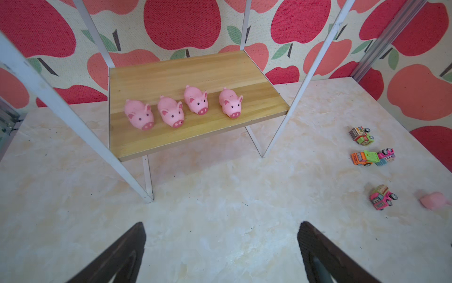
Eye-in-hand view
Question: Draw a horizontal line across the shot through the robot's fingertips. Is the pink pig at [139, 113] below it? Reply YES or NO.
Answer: NO.

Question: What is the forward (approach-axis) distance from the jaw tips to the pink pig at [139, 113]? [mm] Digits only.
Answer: 147

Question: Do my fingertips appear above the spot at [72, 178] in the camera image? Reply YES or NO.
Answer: NO.

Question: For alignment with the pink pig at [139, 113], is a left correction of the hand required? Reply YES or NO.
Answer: YES.

